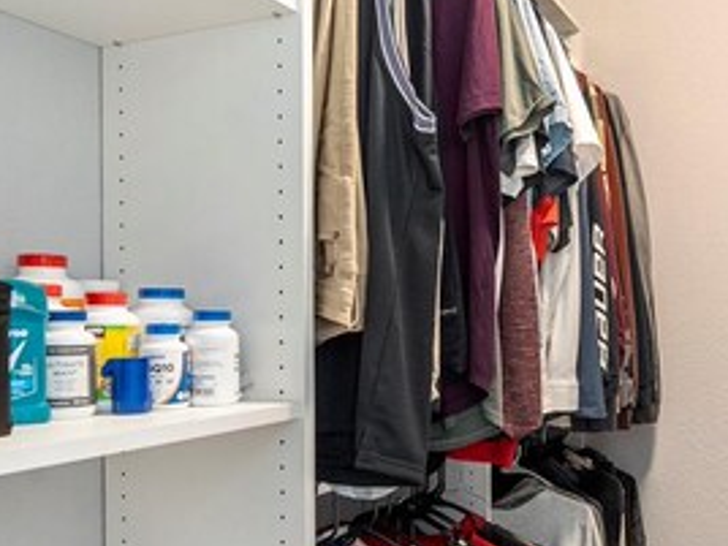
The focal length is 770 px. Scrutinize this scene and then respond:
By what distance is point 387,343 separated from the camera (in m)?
0.98

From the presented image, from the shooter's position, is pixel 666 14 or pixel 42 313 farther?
pixel 666 14

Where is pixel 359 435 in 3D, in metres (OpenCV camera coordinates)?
(0.00, 0.21, 0.97)

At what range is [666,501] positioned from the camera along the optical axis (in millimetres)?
2002

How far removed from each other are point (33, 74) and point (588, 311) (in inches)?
38.3

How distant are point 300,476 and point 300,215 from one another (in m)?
0.29

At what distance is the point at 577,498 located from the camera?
1.65 metres

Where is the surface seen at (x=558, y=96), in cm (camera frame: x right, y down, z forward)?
(31, -28, 120)

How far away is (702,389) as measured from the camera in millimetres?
1981

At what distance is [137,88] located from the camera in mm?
1056

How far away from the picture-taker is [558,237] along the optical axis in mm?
1402

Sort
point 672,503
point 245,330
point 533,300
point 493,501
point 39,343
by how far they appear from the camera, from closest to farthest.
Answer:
point 39,343 < point 245,330 < point 533,300 < point 493,501 < point 672,503

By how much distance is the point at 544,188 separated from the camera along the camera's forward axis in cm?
120

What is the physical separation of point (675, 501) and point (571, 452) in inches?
13.0

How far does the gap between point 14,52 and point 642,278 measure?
140 centimetres

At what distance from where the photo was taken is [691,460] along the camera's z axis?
1.97 metres

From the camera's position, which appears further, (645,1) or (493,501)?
(645,1)

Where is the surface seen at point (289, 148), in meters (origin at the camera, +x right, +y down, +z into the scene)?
(-0.08, -0.14, 0.91)

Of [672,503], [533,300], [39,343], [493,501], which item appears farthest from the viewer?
[672,503]

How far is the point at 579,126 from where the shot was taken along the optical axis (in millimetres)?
1259

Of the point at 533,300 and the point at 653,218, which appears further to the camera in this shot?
the point at 653,218

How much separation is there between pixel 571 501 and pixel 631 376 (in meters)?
0.33

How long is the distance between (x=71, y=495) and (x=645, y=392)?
134cm
